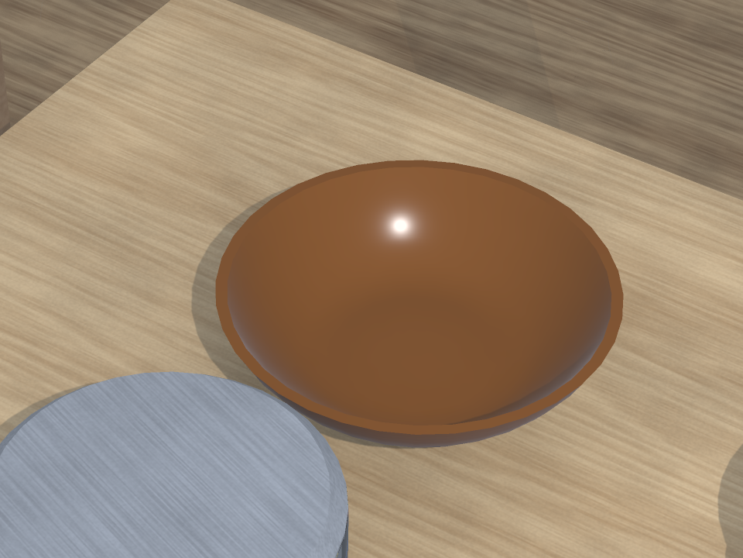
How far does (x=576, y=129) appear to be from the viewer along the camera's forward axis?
1718 mm

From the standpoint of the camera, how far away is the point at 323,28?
5.957 ft

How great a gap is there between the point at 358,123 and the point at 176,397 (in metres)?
0.161

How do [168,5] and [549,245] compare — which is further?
[168,5]

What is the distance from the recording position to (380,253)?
58.5 cm

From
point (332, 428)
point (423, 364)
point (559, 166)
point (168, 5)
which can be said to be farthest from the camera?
point (168, 5)

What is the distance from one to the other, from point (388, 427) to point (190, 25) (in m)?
0.212

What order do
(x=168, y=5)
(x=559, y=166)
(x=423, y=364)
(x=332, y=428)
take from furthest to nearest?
(x=168, y=5) → (x=559, y=166) → (x=423, y=364) → (x=332, y=428)

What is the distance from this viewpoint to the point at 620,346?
0.573m

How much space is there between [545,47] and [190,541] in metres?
1.363

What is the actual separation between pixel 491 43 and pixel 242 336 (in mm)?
1289

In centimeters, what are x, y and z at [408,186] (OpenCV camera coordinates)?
(1.0, -2.5, 58.6)

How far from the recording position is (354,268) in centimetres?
58.3

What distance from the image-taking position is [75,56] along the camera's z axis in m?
1.779

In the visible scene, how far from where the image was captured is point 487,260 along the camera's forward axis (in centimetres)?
58.3

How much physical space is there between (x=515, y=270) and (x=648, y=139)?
115.2cm

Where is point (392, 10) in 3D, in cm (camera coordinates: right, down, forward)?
(1.8, -22.8, 183.7)

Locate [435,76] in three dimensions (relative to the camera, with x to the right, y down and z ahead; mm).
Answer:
(52, -166, 1768)

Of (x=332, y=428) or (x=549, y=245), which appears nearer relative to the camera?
(x=332, y=428)

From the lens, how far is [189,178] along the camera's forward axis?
62.2 cm

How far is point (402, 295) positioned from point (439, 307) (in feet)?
0.035

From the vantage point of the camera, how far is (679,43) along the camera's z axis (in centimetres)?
180.8
